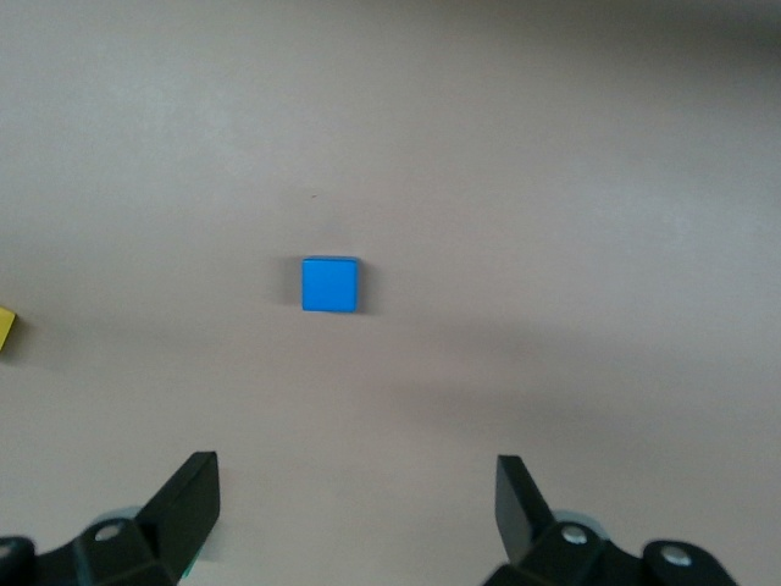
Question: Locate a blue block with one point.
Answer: (330, 283)

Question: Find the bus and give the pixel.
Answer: No bus in view, so I can't say.

